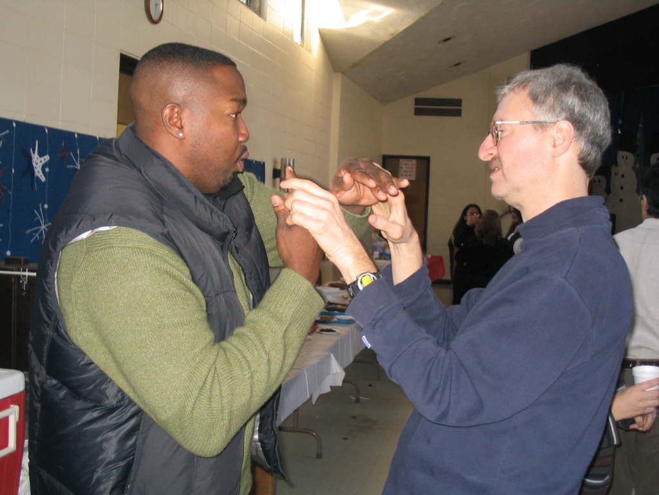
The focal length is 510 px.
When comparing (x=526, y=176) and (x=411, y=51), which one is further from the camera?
(x=411, y=51)

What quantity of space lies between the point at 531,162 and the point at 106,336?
913 millimetres

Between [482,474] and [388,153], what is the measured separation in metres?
10.4

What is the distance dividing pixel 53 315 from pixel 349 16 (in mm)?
6471

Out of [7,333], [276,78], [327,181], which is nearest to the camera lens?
[7,333]

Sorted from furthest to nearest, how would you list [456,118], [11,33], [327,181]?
[456,118], [327,181], [11,33]

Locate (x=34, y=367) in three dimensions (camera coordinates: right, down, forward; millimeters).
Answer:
(-578, 234, 994)

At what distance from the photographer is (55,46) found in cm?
287

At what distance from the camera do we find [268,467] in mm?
1319

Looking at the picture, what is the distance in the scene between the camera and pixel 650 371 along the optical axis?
161cm

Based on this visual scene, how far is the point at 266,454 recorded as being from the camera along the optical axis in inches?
50.2

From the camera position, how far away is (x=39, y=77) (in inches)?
110

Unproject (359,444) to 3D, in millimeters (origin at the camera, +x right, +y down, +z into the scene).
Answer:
(212, 1395, 3600)

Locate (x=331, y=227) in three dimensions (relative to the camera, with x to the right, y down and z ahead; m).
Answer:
(0.00, -0.04, 1.02)

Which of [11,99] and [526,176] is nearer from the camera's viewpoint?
[526,176]

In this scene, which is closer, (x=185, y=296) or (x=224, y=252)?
(x=185, y=296)

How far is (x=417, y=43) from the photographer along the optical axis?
775cm

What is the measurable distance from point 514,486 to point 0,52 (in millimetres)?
2928

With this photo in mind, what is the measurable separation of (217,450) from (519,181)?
829 mm

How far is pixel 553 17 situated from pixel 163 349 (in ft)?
30.3

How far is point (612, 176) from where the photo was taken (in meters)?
8.67

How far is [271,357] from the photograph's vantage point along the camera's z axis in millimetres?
939

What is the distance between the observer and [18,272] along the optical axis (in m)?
1.78
